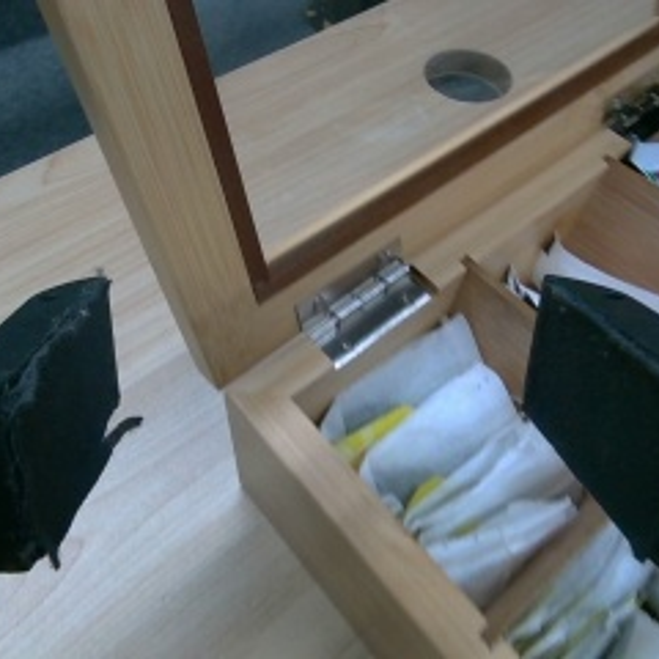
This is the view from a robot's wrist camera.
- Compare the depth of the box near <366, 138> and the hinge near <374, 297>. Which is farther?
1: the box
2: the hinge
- 1: the box
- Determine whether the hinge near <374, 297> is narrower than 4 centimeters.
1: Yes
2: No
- 1: Yes
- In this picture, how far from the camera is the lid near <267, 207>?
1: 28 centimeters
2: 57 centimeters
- 1: 28 centimeters
